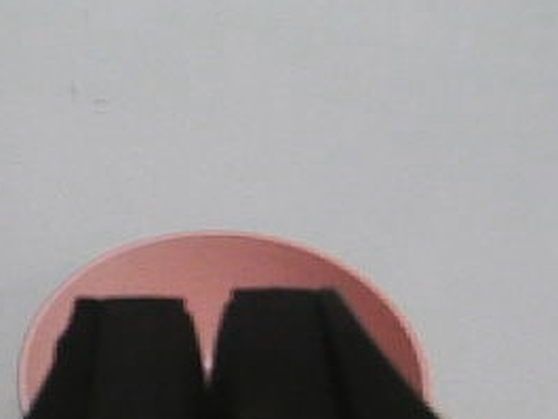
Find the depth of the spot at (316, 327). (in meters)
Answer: About 0.114 meters.
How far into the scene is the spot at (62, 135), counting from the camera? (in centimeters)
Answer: Roughly 55.4 centimeters from the viewpoint.
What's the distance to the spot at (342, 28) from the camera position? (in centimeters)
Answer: The depth is 67.8 centimeters.
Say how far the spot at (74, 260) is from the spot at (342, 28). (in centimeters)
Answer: ~28.2 centimeters
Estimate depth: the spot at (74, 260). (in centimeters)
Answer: 47.5 centimeters.
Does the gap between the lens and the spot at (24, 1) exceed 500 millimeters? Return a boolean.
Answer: true
